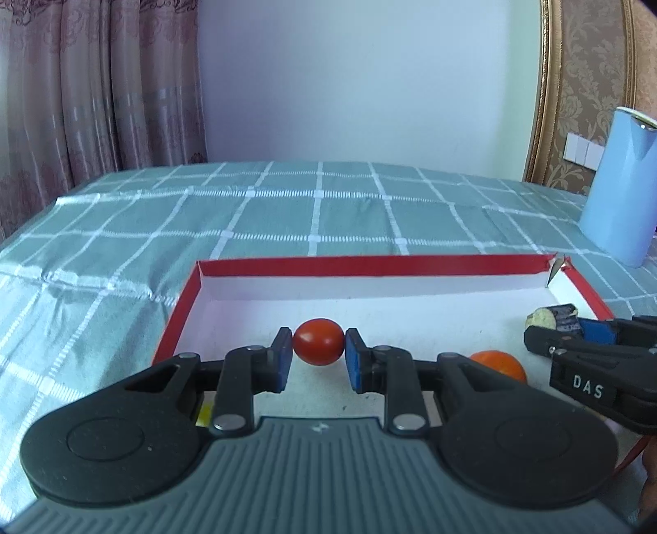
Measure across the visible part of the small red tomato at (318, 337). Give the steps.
Real span ≈ 2.3 cm
Edges: (318, 318), (318, 365)
Span in the image = 365 − 318 = 47 px
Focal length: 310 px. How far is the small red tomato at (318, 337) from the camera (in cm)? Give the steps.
Distance = focal length × real span / span in the image = 310 × 2.3 / 47 = 15.2 cm
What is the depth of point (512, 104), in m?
0.765
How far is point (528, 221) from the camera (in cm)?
37.3
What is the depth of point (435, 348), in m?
0.187
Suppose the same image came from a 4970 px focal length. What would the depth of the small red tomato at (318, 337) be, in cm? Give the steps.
Distance = focal length × real span / span in the image = 4970 × 2.3 / 47 = 243.2 cm
